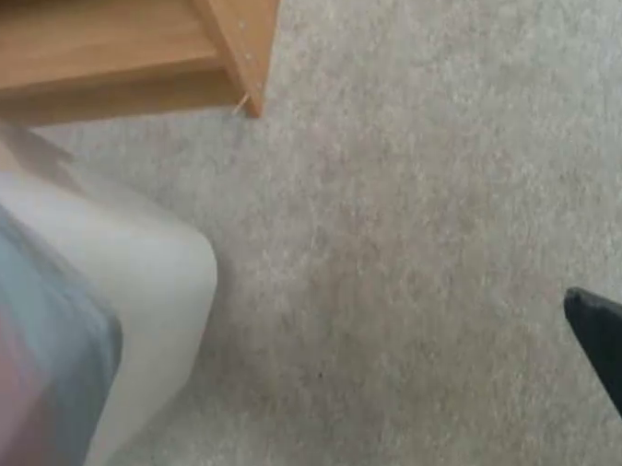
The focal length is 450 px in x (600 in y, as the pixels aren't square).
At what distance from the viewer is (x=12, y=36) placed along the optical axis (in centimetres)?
49.2

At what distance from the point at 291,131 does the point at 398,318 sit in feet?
0.60

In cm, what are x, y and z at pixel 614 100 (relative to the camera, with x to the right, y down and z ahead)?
(25.6, -8.3, 37.9)

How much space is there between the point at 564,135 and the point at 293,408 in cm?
28.5

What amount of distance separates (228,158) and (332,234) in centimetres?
13.2

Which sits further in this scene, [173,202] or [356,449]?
[173,202]

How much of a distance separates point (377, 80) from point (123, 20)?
25.6cm

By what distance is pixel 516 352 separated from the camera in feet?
1.09

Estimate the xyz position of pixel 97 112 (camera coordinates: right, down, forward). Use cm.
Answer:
(-24.7, -10.4, 51.8)

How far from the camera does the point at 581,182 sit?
36.4 cm

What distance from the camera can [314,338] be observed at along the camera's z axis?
1.238 ft

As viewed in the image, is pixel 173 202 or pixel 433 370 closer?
pixel 433 370

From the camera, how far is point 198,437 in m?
0.37

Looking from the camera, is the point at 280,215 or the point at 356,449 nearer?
the point at 356,449

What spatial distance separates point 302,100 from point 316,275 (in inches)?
5.85

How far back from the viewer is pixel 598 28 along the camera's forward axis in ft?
1.33

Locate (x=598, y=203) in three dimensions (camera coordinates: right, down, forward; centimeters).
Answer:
(22.8, -1.7, 35.5)

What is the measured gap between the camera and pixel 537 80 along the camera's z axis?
15.89 inches

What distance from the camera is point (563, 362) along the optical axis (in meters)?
0.32

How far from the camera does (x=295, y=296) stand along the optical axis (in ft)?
1.30

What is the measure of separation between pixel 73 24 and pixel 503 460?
19.65 inches
